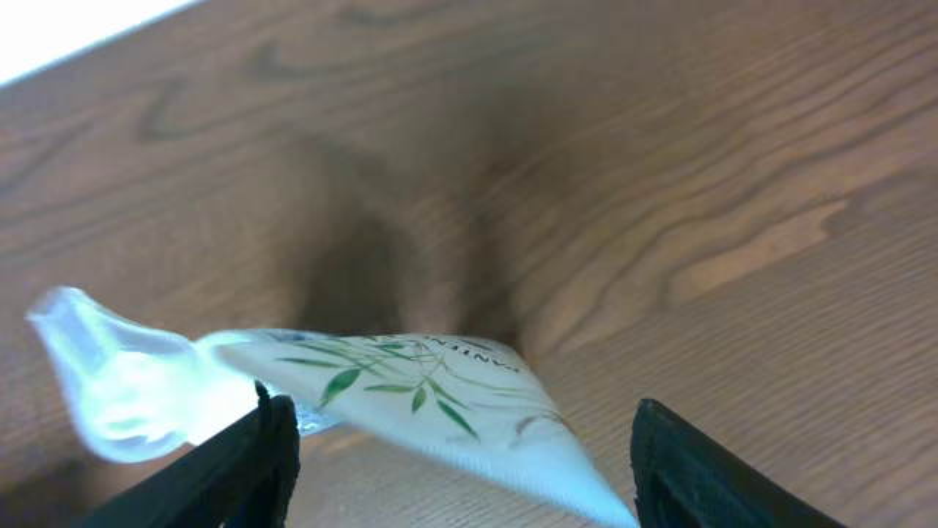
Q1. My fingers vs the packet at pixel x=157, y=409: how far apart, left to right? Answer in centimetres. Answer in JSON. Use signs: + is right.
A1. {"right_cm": -8.5}

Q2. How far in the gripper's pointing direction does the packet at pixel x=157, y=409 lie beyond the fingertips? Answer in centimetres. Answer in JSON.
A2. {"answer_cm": 3.0}

